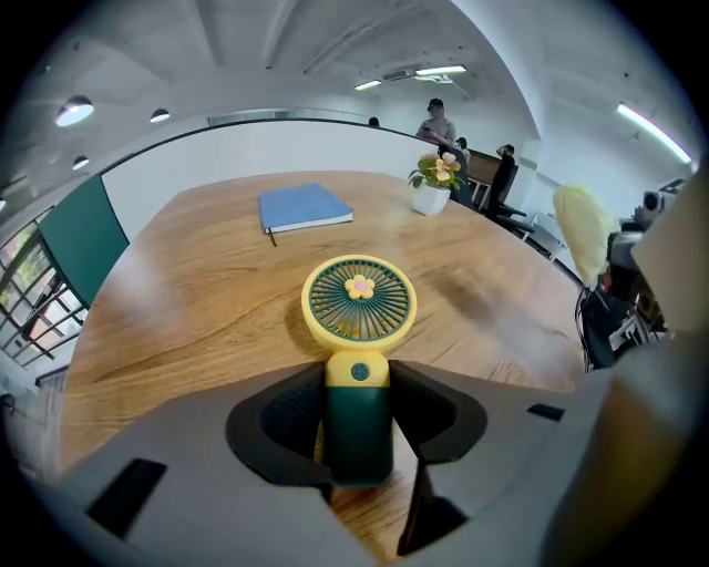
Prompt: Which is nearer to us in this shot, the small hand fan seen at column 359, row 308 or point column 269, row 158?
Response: The small hand fan seen at column 359, row 308 is closest.

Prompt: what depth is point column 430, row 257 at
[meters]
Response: Maybe 0.235 meters.

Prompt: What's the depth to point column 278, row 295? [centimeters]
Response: It's roughly 15.4 centimeters from the lens.

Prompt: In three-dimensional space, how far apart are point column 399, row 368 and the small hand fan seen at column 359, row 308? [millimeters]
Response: Somewhere around 44 millimeters.

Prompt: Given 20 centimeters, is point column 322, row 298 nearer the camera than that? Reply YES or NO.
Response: YES

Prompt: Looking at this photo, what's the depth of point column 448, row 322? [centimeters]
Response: Somewhere near 15.1 centimeters.

